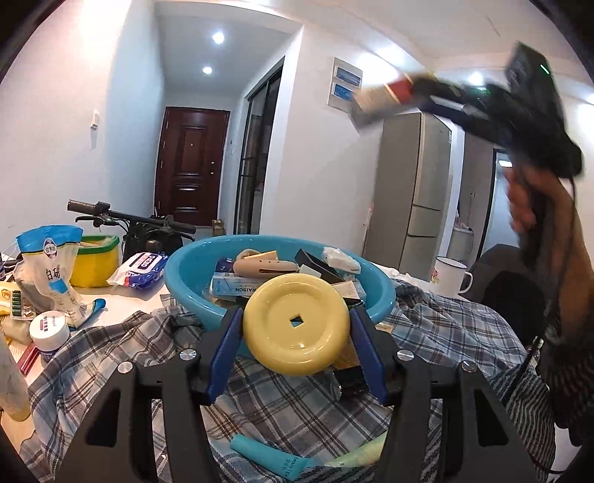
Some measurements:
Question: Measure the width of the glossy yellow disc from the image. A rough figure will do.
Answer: approx. 5 cm

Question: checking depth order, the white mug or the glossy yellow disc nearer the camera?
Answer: the glossy yellow disc

